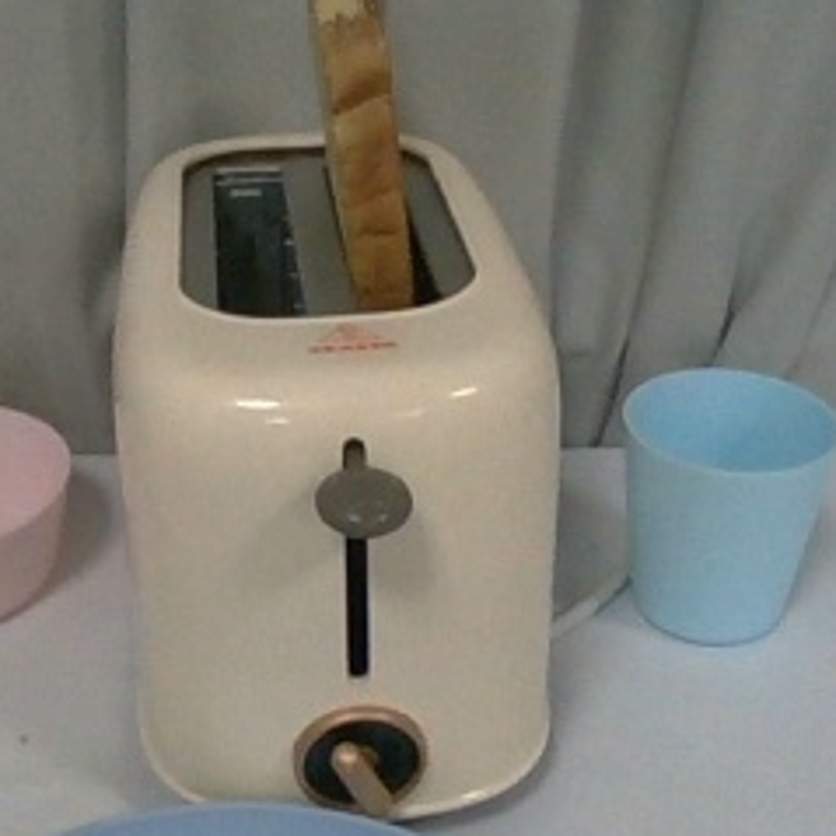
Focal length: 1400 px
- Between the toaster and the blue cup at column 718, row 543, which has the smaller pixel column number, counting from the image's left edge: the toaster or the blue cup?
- The toaster.
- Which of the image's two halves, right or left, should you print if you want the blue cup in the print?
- Right.
